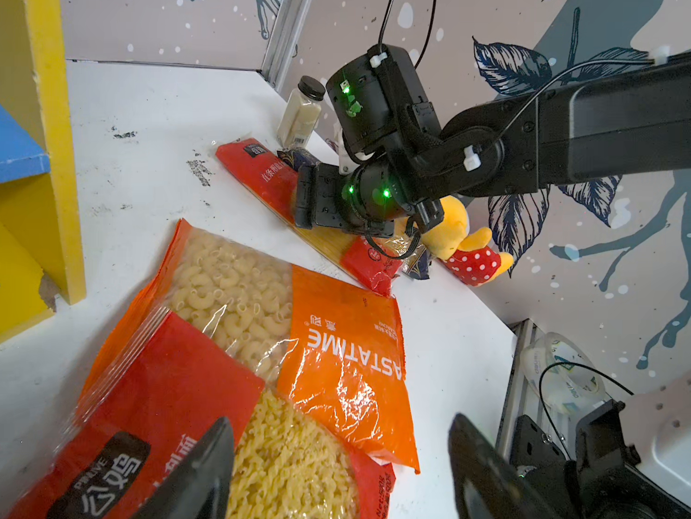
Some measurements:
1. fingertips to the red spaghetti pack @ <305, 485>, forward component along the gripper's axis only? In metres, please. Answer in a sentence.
To be level with the red spaghetti pack @ <305, 485>, the gripper must still advance 0.058 m.
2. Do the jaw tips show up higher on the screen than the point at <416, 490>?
Yes.
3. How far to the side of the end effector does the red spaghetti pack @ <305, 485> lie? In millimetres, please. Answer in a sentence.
Relative to the jaws, the side-to-side position of the red spaghetti pack @ <305, 485> is 23 mm to the left.
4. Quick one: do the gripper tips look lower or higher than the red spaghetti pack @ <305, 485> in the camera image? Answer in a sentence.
The gripper tips are higher in the camera image.
